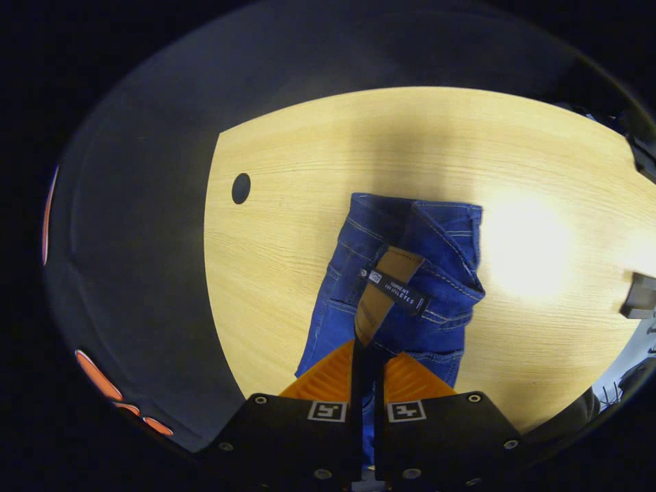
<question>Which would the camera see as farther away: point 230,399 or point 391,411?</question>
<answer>Point 230,399.</answer>
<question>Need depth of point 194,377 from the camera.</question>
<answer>0.431 m.</answer>
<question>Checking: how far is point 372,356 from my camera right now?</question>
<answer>0.104 m.</answer>
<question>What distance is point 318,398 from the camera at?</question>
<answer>0.070 m.</answer>
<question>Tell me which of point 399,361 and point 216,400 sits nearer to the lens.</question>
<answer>Point 399,361.</answer>
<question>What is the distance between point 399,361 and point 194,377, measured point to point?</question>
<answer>0.631 m.</answer>
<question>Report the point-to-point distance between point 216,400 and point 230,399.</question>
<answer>0.064 m.</answer>
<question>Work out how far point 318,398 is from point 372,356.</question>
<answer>0.044 m.</answer>
